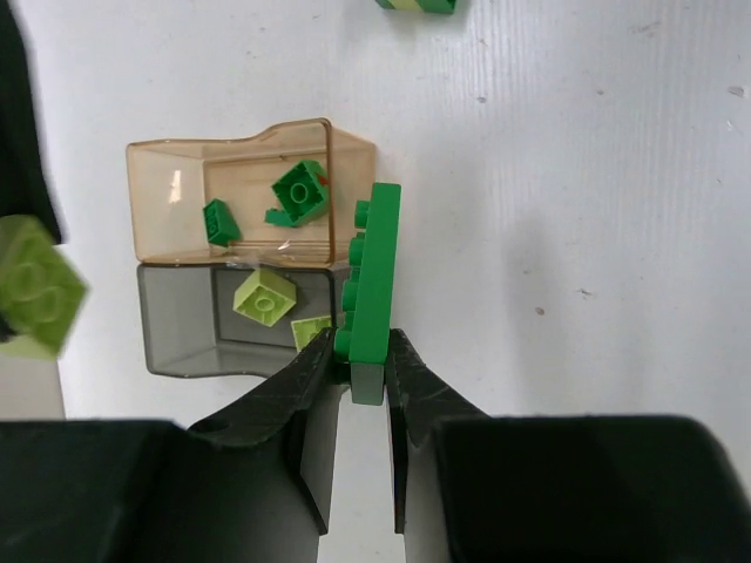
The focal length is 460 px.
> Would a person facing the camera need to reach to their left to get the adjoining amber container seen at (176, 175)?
no
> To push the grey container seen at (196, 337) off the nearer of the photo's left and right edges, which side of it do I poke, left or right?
right
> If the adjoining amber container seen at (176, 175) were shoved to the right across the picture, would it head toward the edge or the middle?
the middle
